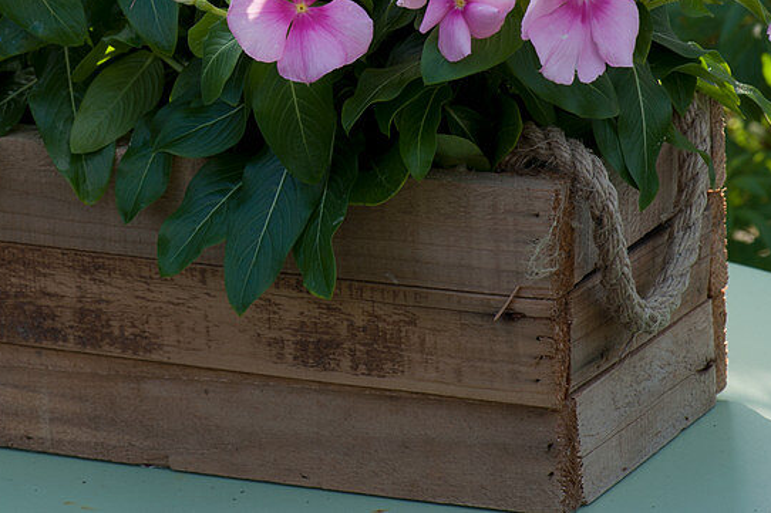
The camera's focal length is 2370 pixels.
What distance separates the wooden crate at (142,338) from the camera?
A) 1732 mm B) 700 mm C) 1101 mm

C)

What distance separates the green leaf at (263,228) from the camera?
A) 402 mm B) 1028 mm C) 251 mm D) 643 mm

B)

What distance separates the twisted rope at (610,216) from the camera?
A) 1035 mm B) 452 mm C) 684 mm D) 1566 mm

A)

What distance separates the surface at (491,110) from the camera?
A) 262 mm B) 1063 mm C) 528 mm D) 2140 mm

B)

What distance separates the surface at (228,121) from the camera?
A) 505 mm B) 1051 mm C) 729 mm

B)

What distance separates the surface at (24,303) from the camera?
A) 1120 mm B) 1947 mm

A)

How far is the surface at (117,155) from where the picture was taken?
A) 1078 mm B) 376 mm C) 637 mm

A)

